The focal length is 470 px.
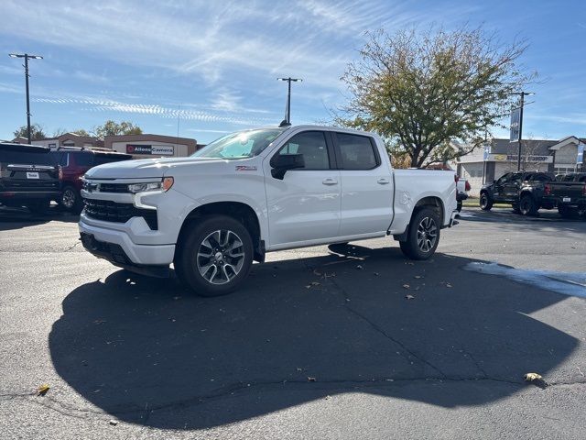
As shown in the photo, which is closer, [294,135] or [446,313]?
[446,313]

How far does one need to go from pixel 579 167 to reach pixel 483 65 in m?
30.5

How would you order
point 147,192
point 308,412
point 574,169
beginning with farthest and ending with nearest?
1. point 574,169
2. point 147,192
3. point 308,412

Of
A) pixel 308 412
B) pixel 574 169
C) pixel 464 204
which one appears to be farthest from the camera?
pixel 574 169

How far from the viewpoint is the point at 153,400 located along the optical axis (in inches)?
125

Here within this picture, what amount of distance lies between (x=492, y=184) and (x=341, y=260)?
660 inches

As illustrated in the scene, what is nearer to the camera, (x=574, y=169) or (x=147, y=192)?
(x=147, y=192)

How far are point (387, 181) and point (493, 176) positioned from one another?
138 ft

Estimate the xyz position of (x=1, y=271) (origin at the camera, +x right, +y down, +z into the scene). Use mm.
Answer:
(-4133, 733, 6621)

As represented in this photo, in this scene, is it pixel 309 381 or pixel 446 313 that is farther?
pixel 446 313

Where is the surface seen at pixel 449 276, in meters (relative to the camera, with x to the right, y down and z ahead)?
(2.34, 0.84, 7.00)

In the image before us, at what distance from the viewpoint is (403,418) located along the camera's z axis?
10.0 ft

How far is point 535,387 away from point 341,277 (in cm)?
335

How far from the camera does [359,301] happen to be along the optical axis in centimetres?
551

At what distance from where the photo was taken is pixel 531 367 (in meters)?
3.92

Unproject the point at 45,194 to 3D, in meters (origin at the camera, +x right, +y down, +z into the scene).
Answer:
(-7.06, -0.72, 13.31)

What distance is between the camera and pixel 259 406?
314 centimetres

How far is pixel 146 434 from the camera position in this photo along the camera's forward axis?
278 centimetres

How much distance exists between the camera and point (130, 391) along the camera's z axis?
10.7 ft

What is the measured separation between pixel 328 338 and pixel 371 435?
1.49 metres

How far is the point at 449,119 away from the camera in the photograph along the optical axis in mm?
22625

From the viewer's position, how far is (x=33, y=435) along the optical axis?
2.71 m

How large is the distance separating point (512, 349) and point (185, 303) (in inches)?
131
